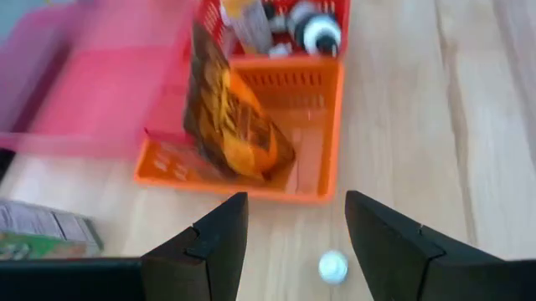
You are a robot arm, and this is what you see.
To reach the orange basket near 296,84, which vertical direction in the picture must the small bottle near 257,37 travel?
Down

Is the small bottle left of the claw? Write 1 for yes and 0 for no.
1

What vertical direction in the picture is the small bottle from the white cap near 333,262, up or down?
Up

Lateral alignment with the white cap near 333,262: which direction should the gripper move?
Right

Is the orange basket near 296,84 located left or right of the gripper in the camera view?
Right

